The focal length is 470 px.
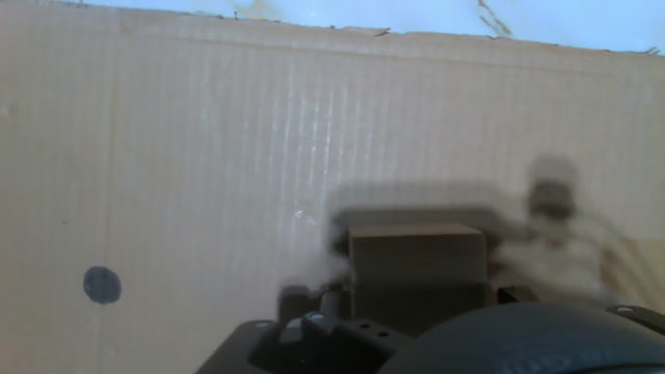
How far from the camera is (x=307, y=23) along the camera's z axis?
26.8cm

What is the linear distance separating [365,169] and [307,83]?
0.196 feet

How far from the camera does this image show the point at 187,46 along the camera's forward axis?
0.877 feet

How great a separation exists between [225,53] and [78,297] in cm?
16.4

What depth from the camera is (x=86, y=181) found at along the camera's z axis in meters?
0.269

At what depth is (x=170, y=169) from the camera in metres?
0.270

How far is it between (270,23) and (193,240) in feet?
0.433

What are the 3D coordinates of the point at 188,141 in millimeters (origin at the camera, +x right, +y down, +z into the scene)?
(-86, -27, 270)

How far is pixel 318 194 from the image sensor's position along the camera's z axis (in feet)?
0.892

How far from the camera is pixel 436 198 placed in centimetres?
27.3

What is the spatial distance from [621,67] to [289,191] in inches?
8.08

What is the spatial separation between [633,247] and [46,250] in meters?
0.340

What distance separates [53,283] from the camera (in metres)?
0.271

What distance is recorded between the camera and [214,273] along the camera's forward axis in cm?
27.3

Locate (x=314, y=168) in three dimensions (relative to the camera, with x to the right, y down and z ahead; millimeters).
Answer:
(-14, -12, 271)

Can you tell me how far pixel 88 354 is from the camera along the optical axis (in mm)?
273

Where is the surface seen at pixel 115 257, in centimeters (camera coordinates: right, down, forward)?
(-12.8, 3.9, 27.1)
